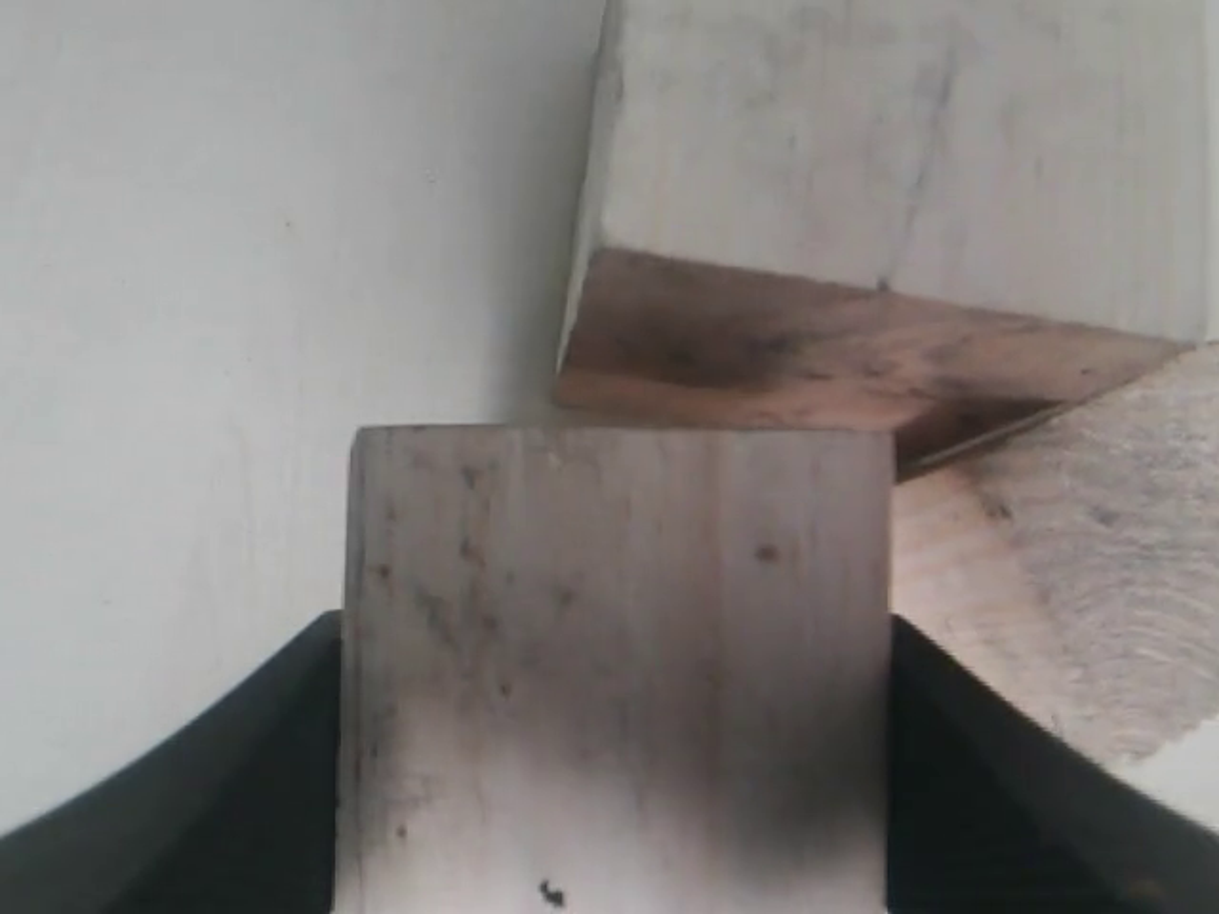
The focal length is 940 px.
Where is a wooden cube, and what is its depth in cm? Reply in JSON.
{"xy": [619, 574], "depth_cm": 9.4}
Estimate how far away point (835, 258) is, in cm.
11.5
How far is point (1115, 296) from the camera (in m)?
0.12
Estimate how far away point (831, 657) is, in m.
0.10
